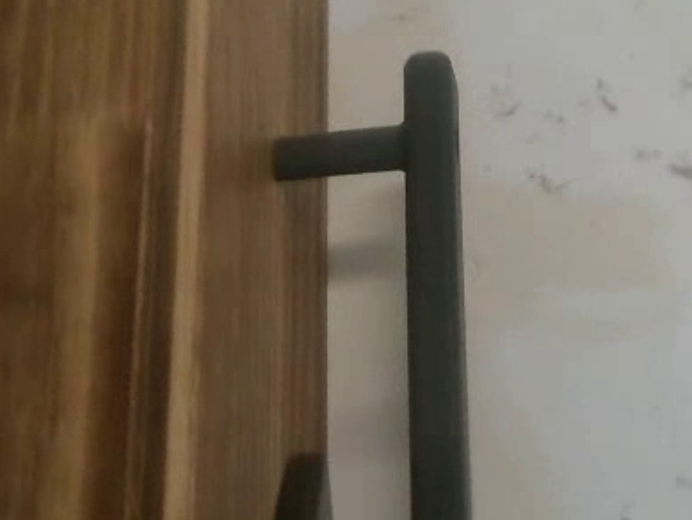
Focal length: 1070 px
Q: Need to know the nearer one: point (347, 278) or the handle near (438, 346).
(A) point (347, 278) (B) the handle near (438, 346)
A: B
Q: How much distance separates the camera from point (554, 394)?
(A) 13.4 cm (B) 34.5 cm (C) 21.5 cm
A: B
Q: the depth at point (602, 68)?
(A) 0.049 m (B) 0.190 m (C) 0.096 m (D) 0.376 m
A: D
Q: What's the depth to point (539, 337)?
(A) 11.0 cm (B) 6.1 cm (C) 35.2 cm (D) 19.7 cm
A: C
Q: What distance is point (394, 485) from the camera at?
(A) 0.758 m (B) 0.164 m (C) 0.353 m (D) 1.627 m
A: C
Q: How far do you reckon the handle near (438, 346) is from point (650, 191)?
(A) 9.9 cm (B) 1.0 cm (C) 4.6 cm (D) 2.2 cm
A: A
